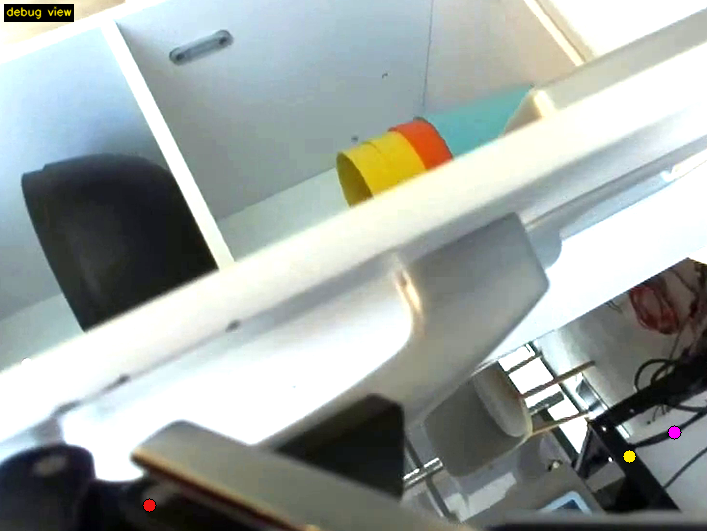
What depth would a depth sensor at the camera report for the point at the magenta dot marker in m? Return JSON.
{"estimate_m": 1.96}
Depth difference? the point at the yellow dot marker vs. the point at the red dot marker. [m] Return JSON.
{"estimate_m": 1.86}
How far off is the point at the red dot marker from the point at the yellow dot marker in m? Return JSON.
{"estimate_m": 2.09}
